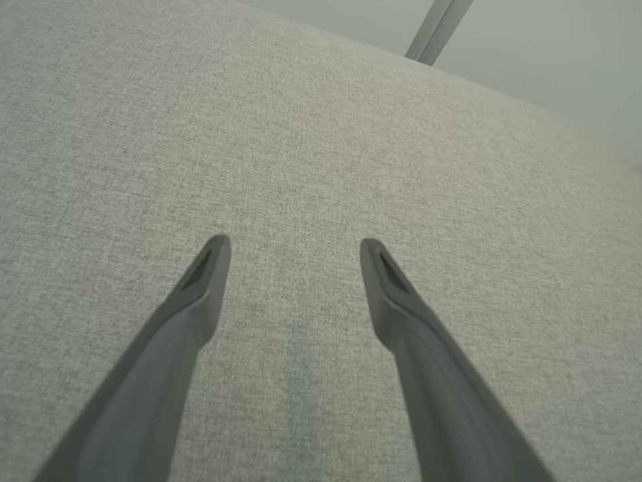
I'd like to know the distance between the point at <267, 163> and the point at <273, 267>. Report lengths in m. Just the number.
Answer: 0.063
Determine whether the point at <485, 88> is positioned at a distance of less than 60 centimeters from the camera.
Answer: Yes
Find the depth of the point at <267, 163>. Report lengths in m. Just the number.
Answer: 0.177
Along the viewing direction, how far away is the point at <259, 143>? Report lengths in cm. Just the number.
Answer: 18.3
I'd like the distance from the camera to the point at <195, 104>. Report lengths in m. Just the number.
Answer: 0.182
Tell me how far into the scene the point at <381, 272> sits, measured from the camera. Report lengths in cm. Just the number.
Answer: 9.6
